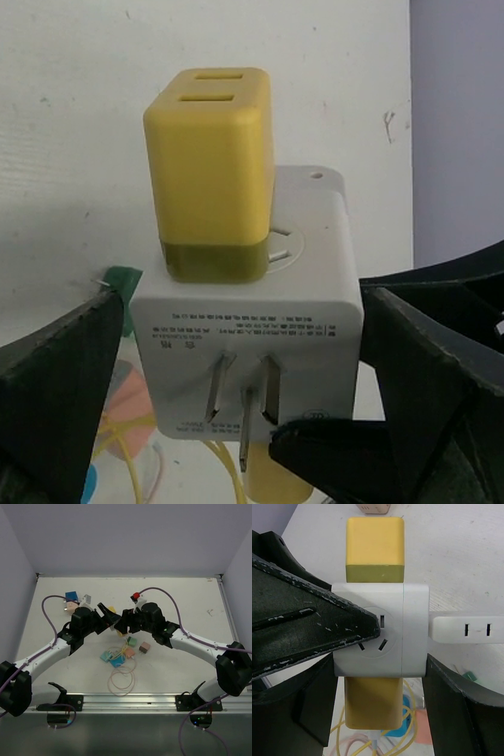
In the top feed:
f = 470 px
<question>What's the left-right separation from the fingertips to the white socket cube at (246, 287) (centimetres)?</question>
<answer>0.2 cm right</answer>
